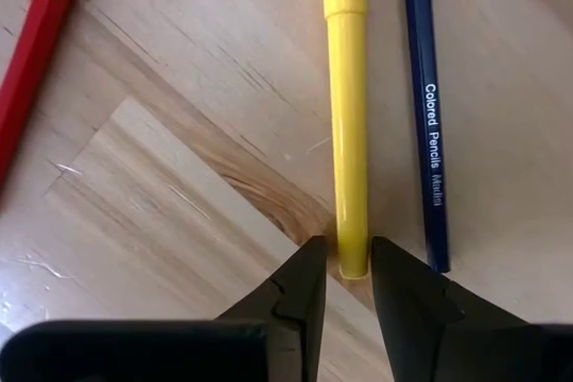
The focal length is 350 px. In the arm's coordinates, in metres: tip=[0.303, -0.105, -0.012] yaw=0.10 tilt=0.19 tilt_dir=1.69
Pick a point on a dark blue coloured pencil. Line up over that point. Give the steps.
Dark blue coloured pencil: pixel (431, 159)
Where the gripper would land: (354, 253)
Offset right in the picture: about 0.022 m
Offset up in the picture: about 0.030 m
Picture right, in the arm's axes = (cos(yaw), sin(yaw)) = (cos(0.10), sin(0.10)) = (0.995, 0.100)
Picture up, in the arm's axes = (-sin(yaw), cos(yaw)) = (-0.100, 0.995)
Move = offset right * picture right + offset up * picture up = 0.022 * (0.995, 0.100) + 0.030 * (-0.100, 0.995) = (0.019, 0.032) m
New position = tip + move = (0.303, -0.105) + (0.019, 0.032) = (0.322, -0.073) m
Length of the move = sqrt(0.019^2 + 0.032^2) = 0.037 m
Already lined up (within 0.02 m)? 0.037 >= 0.02, so no
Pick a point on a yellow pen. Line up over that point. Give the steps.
Yellow pen: pixel (347, 126)
Where the gripper would land: (354, 253)
Offset right in the picture: about -0.003 m
Offset up in the picture: about 0.040 m
Picture right, in the arm's axes = (cos(yaw), sin(yaw)) = (cos(0.10), sin(0.10)) = (0.995, 0.100)
Picture up, in the arm's axes = (-sin(yaw), cos(yaw)) = (-0.100, 0.995)
Move = offset right * picture right + offset up * picture up = -0.003 * (0.995, 0.100) + 0.040 * (-0.100, 0.995) = (-0.007, 0.040) m
New position = tip + move = (0.303, -0.105) + (-0.007, 0.040) = (0.296, -0.065) m
Length of the move = sqrt((-0.007)^2 + 0.040^2) = 0.041 m
Already lined up (within 0.02 m)? 0.041 >= 0.02, so no
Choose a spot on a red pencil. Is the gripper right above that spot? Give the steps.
Red pencil: pixel (18, 101)
Where the gripper would land: (354, 253)
Offset right in the picture: about -0.099 m
Offset up in the picture: about 0.047 m
Picture right, in the arm's axes = (cos(yaw), sin(yaw)) = (cos(0.10), sin(0.10)) = (0.995, 0.100)
Picture up, in the arm's axes = (-sin(yaw), cos(yaw)) = (-0.100, 0.995)
Move = offset right * picture right + offset up * picture up = -0.099 * (0.995, 0.100) + 0.047 * (-0.100, 0.995) = (-0.103, 0.037) m
New position = tip + move = (0.303, -0.105) + (-0.103, 0.037) = (0.200, -0.068) m
Length of the move = sqrt((-0.103)^2 + 0.037^2) = 0.109 m
Lined up (within 0.02 m)? 0.109 >= 0.02, so no
